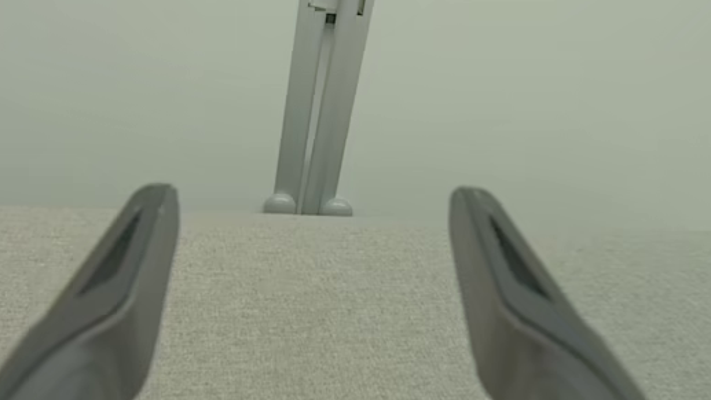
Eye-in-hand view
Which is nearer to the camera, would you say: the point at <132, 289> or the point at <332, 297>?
point at <132, 289>
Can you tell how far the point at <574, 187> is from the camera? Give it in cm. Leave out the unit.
91.2
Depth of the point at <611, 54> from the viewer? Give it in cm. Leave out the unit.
83.3
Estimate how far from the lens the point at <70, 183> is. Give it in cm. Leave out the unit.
74.3
